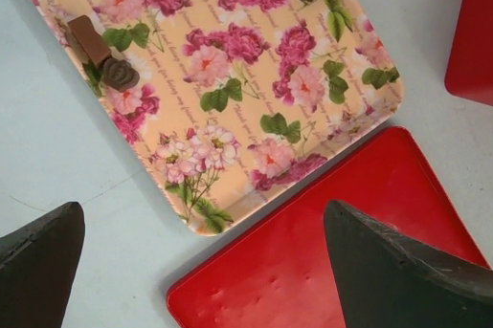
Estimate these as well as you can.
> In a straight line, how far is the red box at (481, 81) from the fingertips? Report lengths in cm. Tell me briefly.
28.9 cm from the fingertips.
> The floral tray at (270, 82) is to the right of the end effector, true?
Yes
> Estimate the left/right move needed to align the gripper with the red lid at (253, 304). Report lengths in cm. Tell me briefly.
Just about 3.9 cm to the right.
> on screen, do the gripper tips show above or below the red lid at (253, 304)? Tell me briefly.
The gripper tips appear above the red lid at (253, 304) in the image.
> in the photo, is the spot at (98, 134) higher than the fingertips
Yes.
